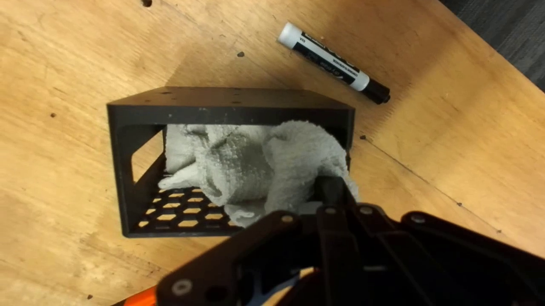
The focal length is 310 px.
Query: Quick one: depth of the black-and-white marker located at (334, 63)? Reply in plain English.
Result: 11.0 inches or so.
Query: Say which is more distant from the camera: point (93, 110) or point (141, 250). Reply in plain English.
Result: Point (141, 250) is deeper.
Query: How far do you reckon point (315, 97) is from the black-and-white marker located at (334, 63)? Reply in plain English.
Result: About 2.2 inches, straight-line.
Query: Who's closer to the camera, point (342, 86) or point (495, 233)? Reply in plain English.
Result: Point (342, 86) is closest.
